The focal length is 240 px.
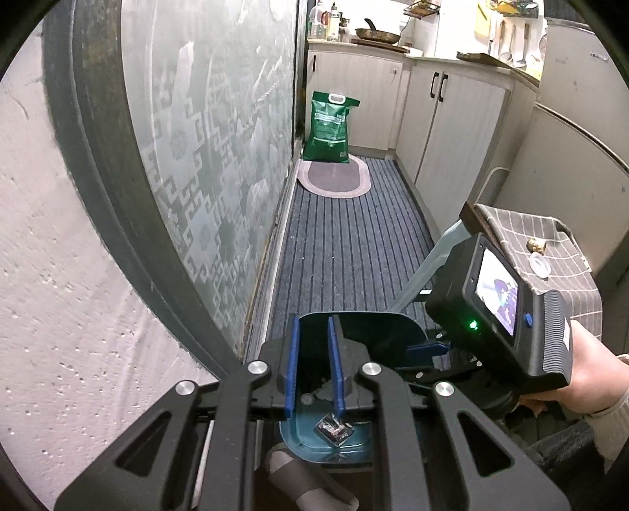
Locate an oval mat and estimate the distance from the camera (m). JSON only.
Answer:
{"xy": [334, 177], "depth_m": 1.213}

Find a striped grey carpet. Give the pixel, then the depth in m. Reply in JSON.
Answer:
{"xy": [346, 244], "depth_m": 0.876}

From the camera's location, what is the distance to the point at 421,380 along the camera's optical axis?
17.8 cm

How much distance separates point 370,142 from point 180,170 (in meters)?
1.44

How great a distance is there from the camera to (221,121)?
0.829 feet

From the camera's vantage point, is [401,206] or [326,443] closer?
[326,443]

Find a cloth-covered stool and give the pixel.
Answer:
[550, 256]

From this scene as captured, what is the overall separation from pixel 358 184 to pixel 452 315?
116.3 centimetres

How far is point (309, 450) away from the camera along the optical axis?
410mm

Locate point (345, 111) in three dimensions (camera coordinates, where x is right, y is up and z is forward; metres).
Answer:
(0.190, 0.854, 1.184)

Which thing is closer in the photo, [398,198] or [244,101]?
[244,101]

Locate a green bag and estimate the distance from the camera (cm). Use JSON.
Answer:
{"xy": [328, 125], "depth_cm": 120.1}

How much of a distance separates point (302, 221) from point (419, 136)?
73.8 cm

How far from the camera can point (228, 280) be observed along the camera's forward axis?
1.195 ft

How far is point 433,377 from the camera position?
16.8 cm

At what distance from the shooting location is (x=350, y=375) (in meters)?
0.08

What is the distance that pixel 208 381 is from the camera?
0.606 ft

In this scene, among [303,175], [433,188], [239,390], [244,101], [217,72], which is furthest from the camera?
[303,175]

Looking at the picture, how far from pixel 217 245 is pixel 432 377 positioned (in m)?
0.29

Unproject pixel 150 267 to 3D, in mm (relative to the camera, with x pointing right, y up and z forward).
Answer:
(-117, -5, 146)

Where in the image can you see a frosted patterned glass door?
[212,137]

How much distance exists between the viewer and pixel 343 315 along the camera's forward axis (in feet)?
1.19

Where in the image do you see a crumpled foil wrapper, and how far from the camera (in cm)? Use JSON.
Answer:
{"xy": [334, 426], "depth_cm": 44.1}
